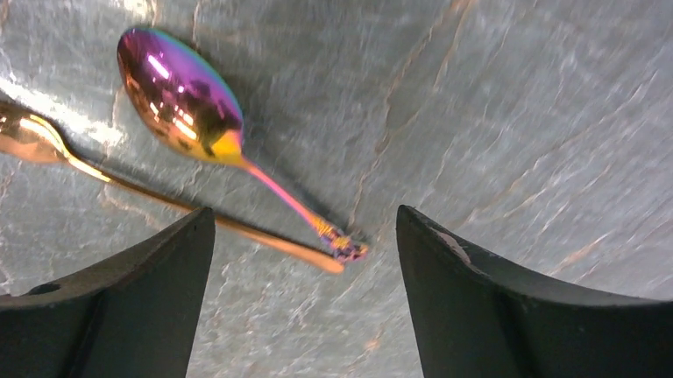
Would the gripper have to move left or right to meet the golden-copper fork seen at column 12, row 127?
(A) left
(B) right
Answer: A
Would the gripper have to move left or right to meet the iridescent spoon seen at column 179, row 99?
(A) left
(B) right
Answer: A
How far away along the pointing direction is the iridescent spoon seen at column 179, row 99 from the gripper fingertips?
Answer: 2.0 cm.
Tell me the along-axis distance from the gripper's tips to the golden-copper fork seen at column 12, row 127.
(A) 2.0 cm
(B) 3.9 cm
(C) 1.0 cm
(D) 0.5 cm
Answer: A
